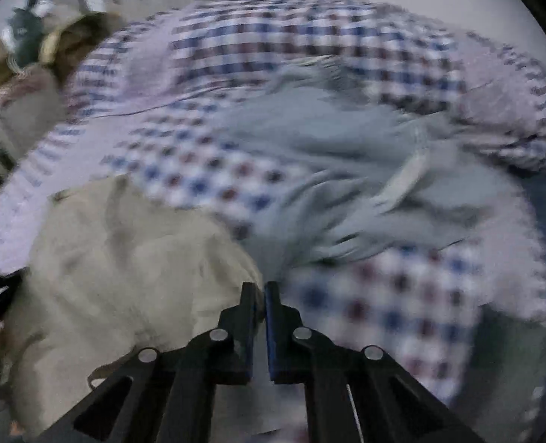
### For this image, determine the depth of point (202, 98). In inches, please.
Point (202, 98) sits about 17.6 in away.

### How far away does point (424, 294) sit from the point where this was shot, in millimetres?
It's about 225 mm away.

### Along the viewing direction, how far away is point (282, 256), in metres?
Looks like 0.219 m.

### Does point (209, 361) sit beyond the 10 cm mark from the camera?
No

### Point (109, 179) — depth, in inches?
12.6 in.

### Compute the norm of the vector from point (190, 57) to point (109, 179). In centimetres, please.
Around 33.5 cm.

